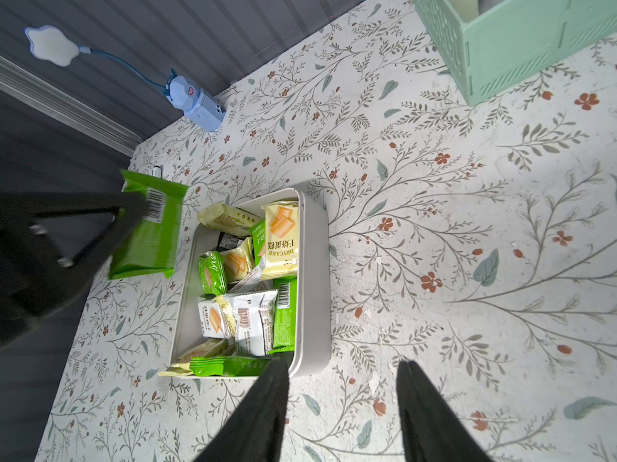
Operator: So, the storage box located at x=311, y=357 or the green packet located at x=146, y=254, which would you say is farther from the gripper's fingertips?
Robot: the green packet
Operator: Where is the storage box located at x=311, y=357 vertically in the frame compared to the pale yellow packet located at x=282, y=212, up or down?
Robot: down
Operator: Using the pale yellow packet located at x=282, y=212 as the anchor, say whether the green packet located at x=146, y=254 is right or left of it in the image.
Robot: left
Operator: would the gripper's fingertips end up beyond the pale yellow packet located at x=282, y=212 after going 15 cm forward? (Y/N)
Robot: N
